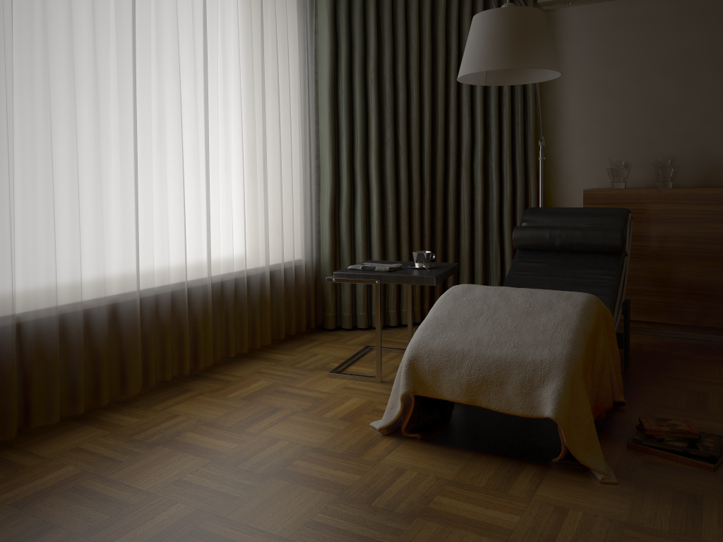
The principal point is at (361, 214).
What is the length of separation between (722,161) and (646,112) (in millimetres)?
561

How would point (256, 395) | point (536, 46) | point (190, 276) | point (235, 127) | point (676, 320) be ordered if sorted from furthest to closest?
point (676, 320) > point (235, 127) > point (190, 276) > point (256, 395) > point (536, 46)

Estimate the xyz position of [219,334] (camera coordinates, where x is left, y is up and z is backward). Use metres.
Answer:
(0.74, -0.62, -3.24)

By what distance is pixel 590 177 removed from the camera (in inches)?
171

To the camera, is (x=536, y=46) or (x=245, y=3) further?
(x=245, y=3)

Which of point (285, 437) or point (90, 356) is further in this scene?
point (90, 356)

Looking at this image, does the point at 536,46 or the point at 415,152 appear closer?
the point at 536,46

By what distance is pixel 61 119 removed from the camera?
2.46 metres

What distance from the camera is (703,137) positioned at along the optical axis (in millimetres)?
4001

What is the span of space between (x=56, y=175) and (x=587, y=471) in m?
2.22

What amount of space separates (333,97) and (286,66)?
0.39 metres

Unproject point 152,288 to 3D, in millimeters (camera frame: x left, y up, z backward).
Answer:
(951, -338, -2842)

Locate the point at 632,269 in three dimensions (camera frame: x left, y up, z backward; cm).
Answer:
(-167, -34, -384)

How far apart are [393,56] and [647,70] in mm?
1695

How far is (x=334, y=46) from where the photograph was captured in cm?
392

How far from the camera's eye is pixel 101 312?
258cm

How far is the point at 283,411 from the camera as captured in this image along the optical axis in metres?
2.62

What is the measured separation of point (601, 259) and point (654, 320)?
0.87 meters

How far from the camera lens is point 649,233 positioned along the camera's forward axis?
3.79 metres

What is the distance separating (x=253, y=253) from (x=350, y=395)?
41.1 inches

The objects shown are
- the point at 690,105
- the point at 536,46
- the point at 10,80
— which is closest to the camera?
the point at 10,80

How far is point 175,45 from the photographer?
9.65 ft

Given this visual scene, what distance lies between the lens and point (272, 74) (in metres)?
3.61
